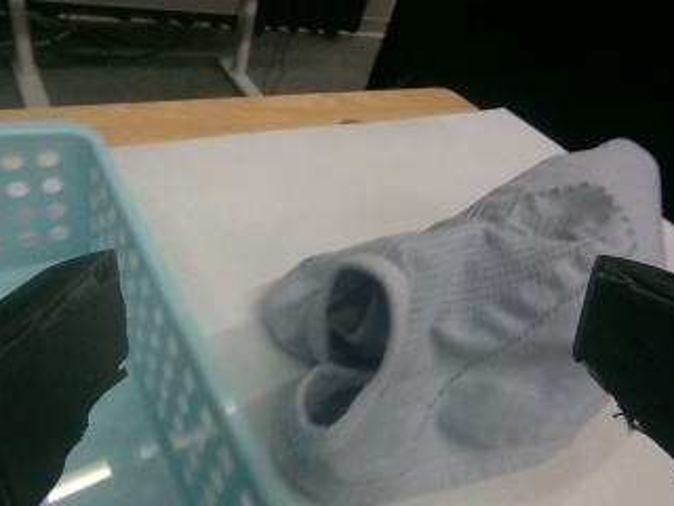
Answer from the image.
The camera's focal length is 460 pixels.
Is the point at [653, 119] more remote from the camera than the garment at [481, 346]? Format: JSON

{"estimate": true}

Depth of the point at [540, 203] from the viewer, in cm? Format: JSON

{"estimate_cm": 24.2}

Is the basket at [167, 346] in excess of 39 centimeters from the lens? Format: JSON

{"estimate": false}

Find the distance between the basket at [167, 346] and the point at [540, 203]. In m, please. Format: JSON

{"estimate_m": 0.193}

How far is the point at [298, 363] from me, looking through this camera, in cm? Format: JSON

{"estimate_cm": 25.5}

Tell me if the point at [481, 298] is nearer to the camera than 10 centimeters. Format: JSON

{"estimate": false}

